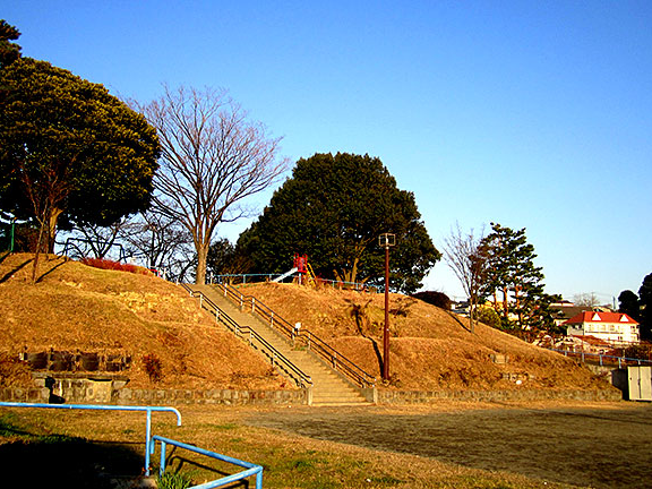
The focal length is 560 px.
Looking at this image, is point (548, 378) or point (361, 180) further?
point (361, 180)

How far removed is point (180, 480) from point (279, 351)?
1776 centimetres

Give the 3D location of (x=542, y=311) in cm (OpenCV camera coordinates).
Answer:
(1930, 601, 5074)

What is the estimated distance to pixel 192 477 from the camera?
26.1ft

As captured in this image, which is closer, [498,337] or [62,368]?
[62,368]

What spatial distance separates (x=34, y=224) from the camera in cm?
3296

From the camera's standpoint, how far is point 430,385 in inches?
1019

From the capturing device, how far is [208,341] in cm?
2233

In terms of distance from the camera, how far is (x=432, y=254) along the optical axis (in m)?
49.3

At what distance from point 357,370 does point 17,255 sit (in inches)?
667

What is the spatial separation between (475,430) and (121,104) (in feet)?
93.9

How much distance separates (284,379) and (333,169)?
29379 mm

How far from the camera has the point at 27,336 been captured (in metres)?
18.1

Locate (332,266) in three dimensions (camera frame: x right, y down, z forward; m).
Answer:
(0.50, 1.83, 46.14)

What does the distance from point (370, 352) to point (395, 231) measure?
21466 mm

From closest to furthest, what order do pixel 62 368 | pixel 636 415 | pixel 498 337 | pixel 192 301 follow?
1. pixel 62 368
2. pixel 636 415
3. pixel 192 301
4. pixel 498 337

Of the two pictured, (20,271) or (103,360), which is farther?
(20,271)

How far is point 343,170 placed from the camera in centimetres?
4825

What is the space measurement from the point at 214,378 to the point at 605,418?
14.6 m

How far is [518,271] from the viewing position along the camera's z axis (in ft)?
171

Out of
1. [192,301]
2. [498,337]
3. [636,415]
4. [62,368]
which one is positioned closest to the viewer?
[62,368]

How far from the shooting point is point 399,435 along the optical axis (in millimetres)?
14172

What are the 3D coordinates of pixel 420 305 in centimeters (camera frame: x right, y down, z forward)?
(649, 417, 3878)
